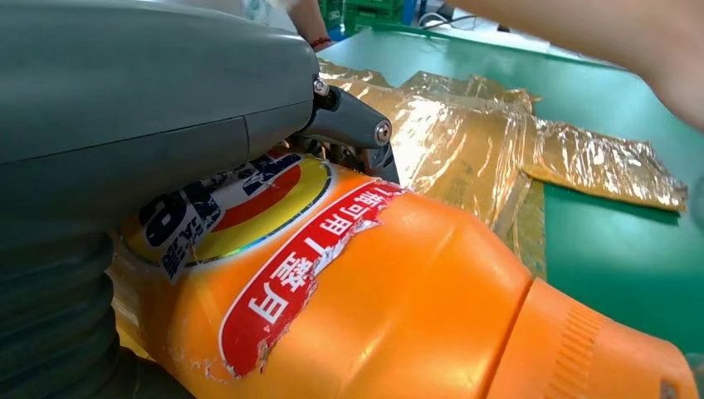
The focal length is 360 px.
Measured from the camera, point column 684, row 344 is 180 mm away.
